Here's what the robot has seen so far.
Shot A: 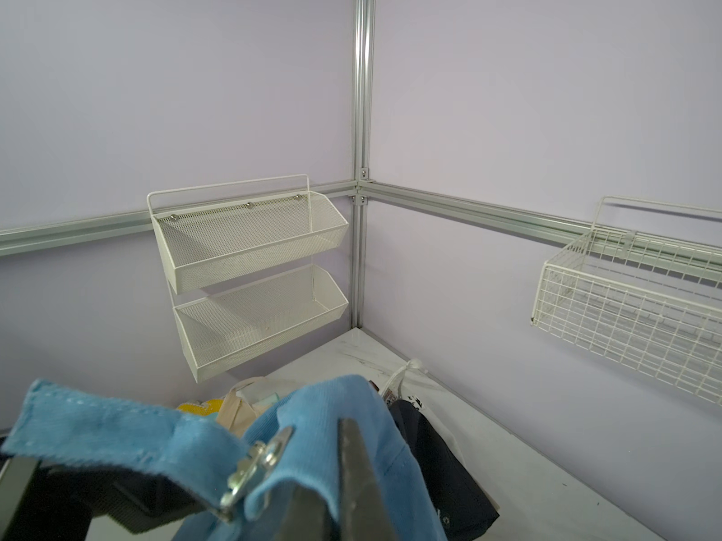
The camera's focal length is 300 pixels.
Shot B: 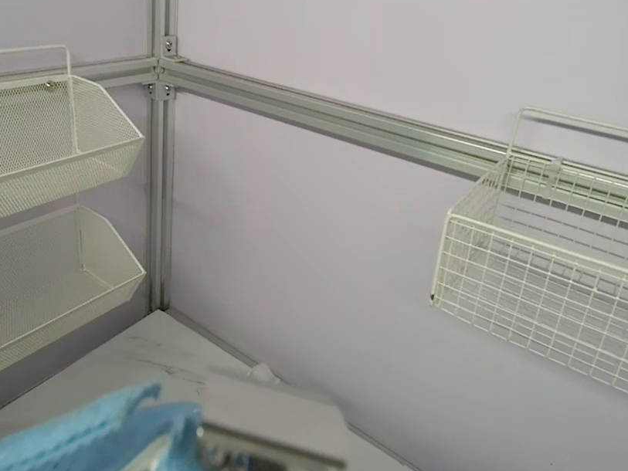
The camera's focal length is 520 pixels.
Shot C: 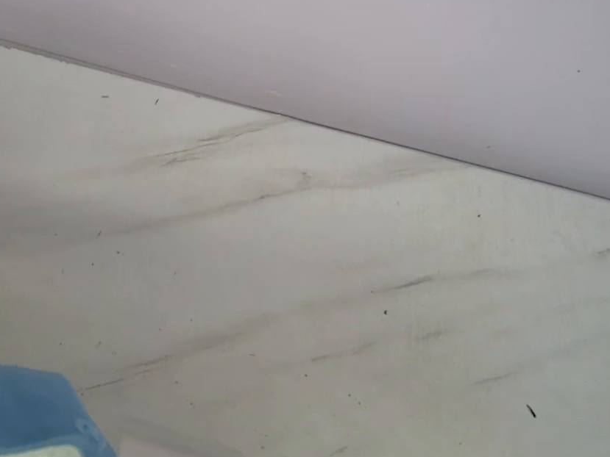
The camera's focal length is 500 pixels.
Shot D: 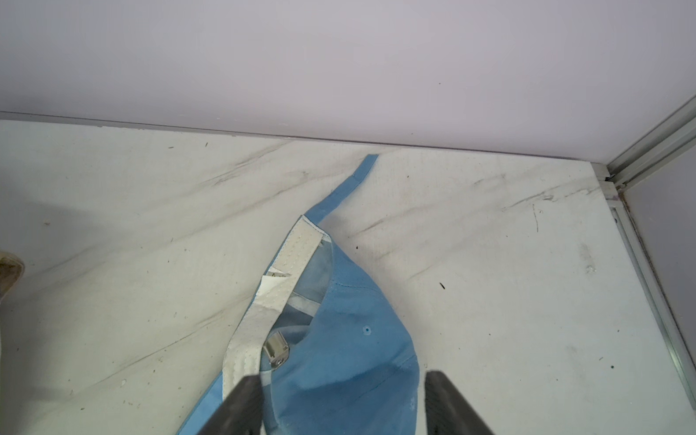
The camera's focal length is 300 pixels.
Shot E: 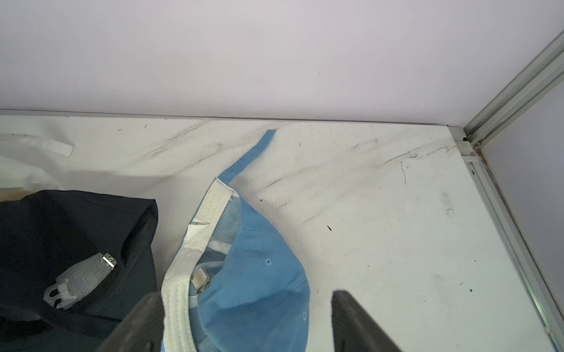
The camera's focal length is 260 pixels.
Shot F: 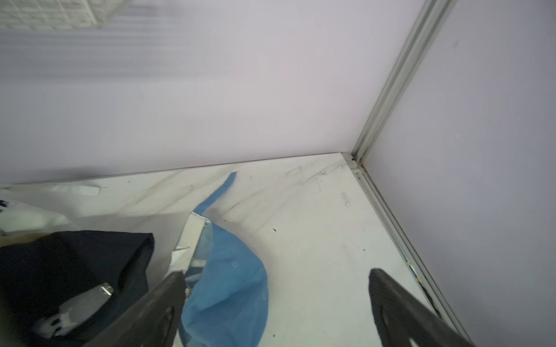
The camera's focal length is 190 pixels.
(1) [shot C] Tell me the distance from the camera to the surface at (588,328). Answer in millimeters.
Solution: 413 mm
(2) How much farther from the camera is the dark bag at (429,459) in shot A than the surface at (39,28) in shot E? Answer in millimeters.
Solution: 165 mm
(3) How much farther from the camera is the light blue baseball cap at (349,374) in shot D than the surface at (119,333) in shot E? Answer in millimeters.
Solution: 160 mm
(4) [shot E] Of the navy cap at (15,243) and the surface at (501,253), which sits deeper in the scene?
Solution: the surface at (501,253)
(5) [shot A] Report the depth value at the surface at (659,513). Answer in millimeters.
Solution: 505 mm
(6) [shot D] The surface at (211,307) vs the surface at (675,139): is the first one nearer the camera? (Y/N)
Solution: Y
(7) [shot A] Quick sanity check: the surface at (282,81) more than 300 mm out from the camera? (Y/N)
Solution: Y
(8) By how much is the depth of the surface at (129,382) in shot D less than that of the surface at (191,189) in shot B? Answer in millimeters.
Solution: 541 mm
